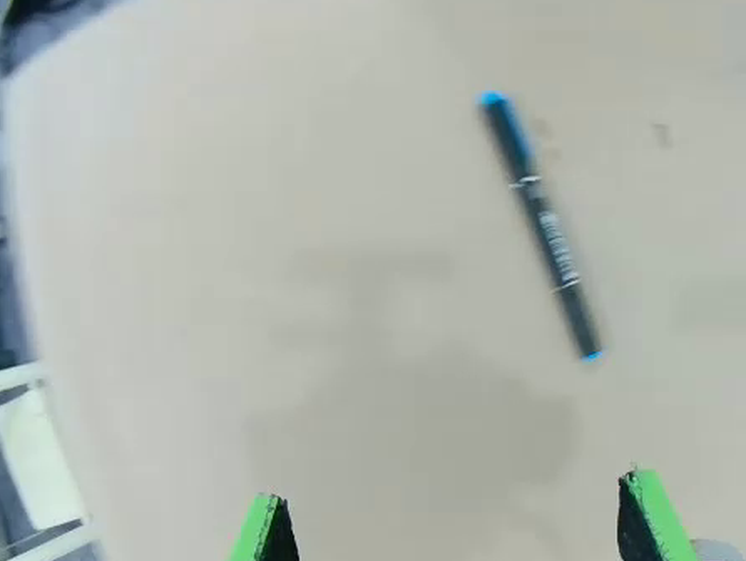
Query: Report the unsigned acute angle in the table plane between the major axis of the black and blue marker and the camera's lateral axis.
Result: About 69 degrees
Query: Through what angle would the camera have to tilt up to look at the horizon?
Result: About 77 degrees
